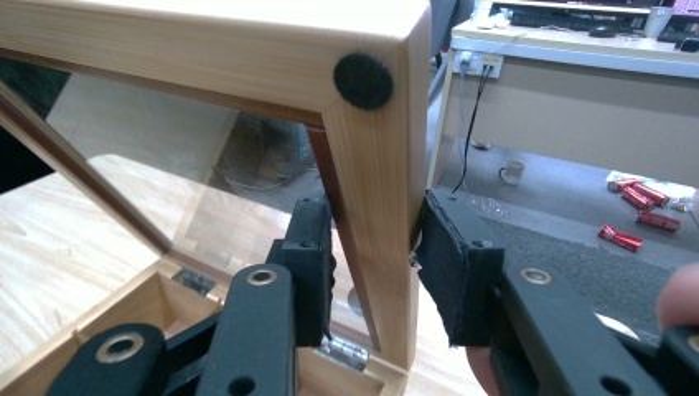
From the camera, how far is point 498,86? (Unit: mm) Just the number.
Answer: 1392
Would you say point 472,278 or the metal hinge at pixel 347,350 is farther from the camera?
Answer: metal hinge at pixel 347,350
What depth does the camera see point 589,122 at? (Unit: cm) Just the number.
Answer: 131.1
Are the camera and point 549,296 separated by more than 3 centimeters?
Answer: Yes
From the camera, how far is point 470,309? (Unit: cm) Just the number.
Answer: 7.8
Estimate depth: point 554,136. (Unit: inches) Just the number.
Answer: 54.7
